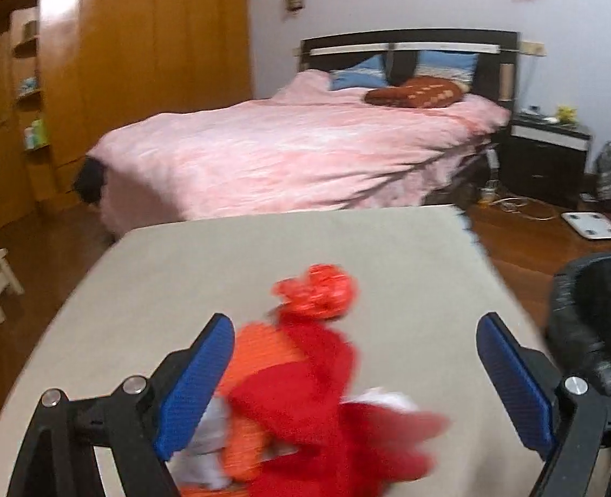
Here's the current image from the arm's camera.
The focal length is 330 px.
Question: Give the 3D distance separating the beige table located at 192,287 and the point at 318,475. Roughly is fine.
Answer: 289 mm.

Question: Do you think the nightstand or the point at 577,295 is closer to the camera?
Answer: The point at 577,295.

Question: Of the point at 189,362 and the point at 204,27, which lies nearer to the camera?
Answer: The point at 189,362.

Question: At which pixel can you see a pink cover, and how far away, in millimetres?
Answer: 300,152, 827 mm

Question: What's the as-the-crow-flies distance from the point at 294,102 to the point at 524,106? Roughly is fine.
Answer: 1592 mm.

